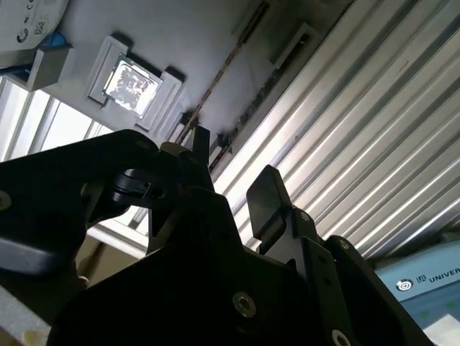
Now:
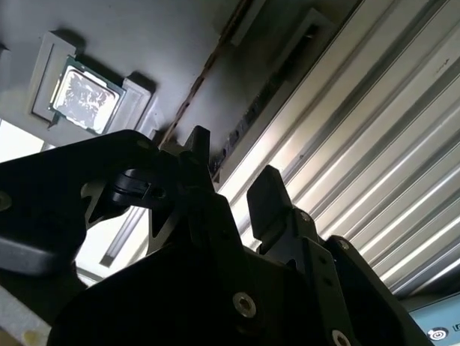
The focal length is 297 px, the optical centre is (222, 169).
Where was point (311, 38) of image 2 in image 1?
[303, 44]
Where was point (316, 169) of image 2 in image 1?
[308, 146]
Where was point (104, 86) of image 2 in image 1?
[147, 77]
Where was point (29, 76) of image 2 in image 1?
[88, 68]
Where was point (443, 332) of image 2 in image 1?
[409, 283]
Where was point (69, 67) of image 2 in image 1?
[121, 61]
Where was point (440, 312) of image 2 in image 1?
[407, 266]
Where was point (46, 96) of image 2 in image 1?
[100, 84]
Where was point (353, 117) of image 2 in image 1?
[336, 105]
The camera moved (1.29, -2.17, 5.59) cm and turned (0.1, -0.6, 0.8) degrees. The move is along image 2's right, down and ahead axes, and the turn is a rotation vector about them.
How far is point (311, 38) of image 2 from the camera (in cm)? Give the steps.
In image 1: (303, 44)
Lens distortion: small
Corrected for the turn = (303, 44) rotated by (-0.1, 0.6, -0.8) degrees = (305, 43)
Disparity in x = 305 − 311 = -6 px, too small to triangulate
Depth ≈ 15.2 cm
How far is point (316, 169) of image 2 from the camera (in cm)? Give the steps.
In image 1: (308, 146)
Lens distortion: small
Corrected for the turn = (308, 146) rotated by (-0.1, 0.6, -0.8) degrees = (311, 145)
Disparity in y = 145 − 169 = -24 px
Pixels from centre = 145 − 169 = -24 px
Depth = (focal length × move down − pixels from centre × move ahead) / disparity = (297 × (-2.17) − (-24) × 5.59) / (-24) = (-644.49 − (-134.16)) / (-24) = -510.33 / (-24) = 21.3 cm
